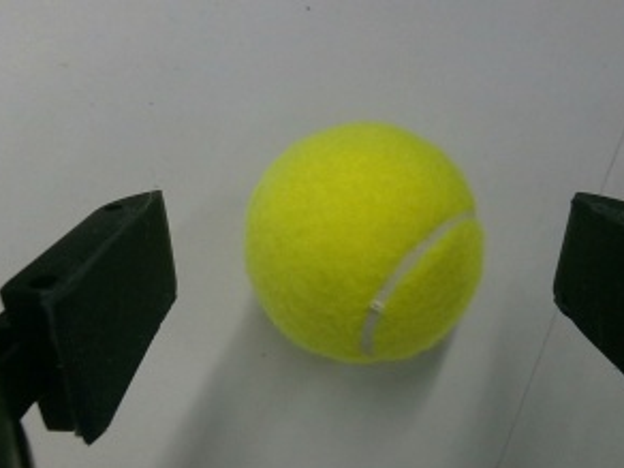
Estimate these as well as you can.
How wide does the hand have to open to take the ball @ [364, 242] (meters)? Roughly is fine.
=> Approx. 0.06 meters.
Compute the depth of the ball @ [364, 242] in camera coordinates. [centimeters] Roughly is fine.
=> Approx. 10 centimeters.
